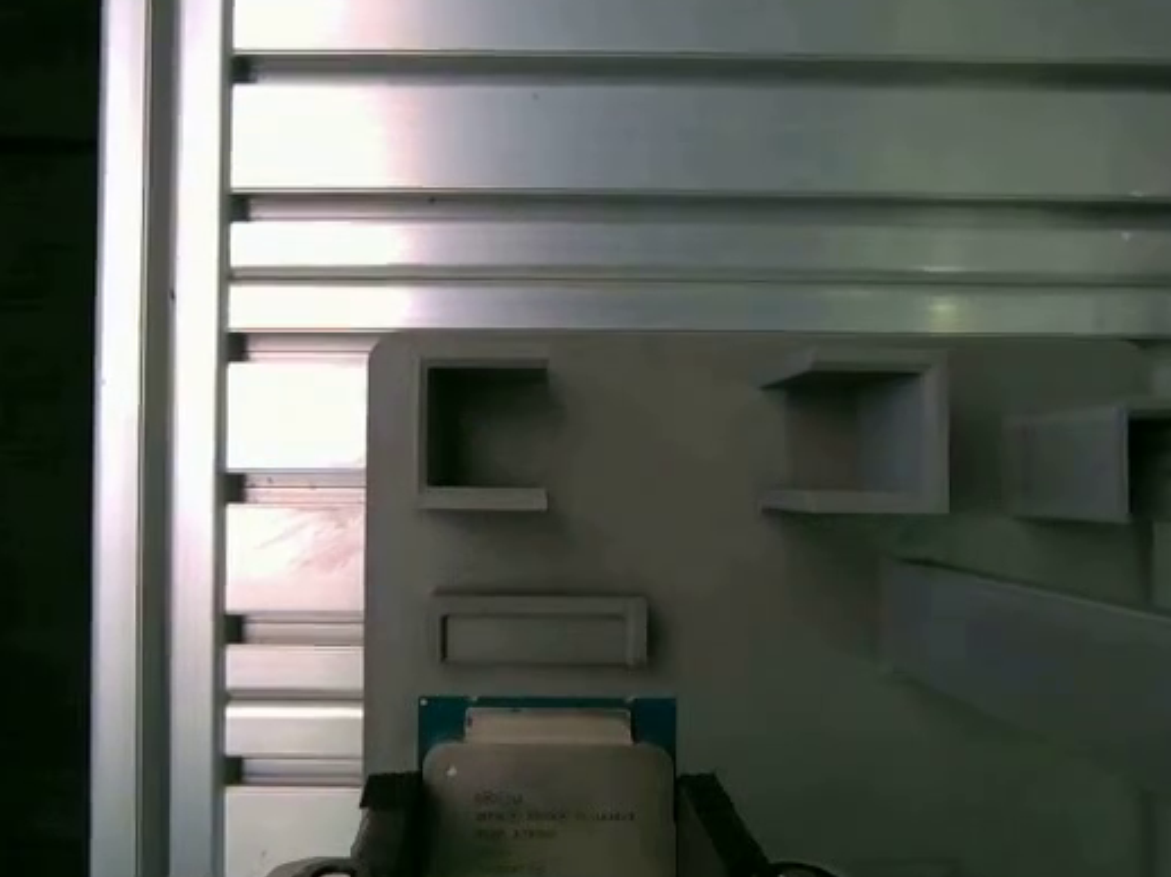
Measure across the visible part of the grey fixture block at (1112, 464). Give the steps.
Physical span ≈ 2.7 cm
Endpoints: (1112, 405), (1112, 523)
Span in the image = 523 - 405 = 118 px
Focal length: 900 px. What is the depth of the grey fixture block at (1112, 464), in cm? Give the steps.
Distance from the camera = focal length * physical span / span in the image = 900 * 2.7 / 118 = 20.6 cm
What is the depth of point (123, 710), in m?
0.251
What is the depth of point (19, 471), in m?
1.086
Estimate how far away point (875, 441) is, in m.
0.234
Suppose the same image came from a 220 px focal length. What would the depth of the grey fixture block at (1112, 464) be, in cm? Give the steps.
Distance from the camera = focal length * physical span / span in the image = 220 * 2.7 / 118 = 5.0 cm
